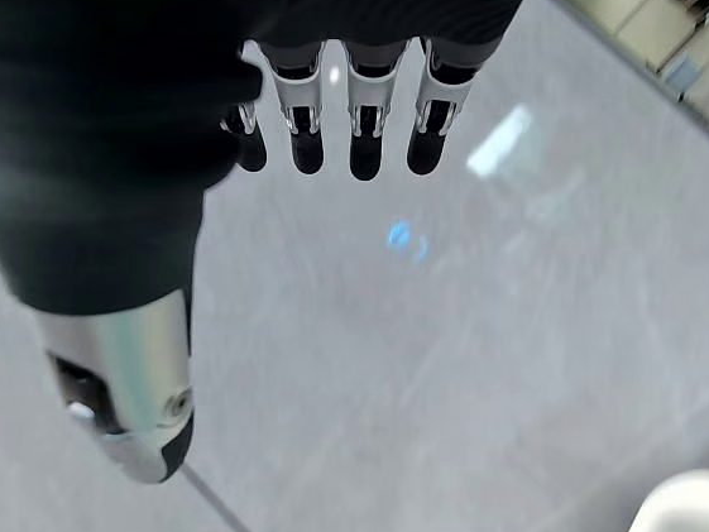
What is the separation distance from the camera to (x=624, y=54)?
442mm

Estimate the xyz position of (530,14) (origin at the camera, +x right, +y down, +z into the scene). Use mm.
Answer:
(182, -261, 442)

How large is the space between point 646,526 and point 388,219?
339mm

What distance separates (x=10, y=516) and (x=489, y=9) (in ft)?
2.793

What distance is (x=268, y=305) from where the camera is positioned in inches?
19.28

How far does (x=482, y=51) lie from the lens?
103 mm

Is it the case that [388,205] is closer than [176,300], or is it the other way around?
[176,300]

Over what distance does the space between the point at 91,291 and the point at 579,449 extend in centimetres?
49.2

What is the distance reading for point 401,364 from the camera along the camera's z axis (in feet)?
1.497

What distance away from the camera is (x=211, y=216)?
0.508 meters

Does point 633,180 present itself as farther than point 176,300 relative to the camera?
Yes

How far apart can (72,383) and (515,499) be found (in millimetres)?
489

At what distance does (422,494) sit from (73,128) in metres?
0.501

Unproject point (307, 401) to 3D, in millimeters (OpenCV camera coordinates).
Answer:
(-57, 165, 476)

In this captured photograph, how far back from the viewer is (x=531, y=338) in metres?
0.432

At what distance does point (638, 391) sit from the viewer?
41.1 cm

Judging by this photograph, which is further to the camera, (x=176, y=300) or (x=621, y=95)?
(x=621, y=95)

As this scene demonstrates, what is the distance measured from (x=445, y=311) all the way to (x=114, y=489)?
0.516 m

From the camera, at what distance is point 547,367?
0.428 m

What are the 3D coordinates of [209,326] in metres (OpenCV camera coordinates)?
(-0.188, 0.078, 0.505)

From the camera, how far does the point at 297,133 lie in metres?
0.169
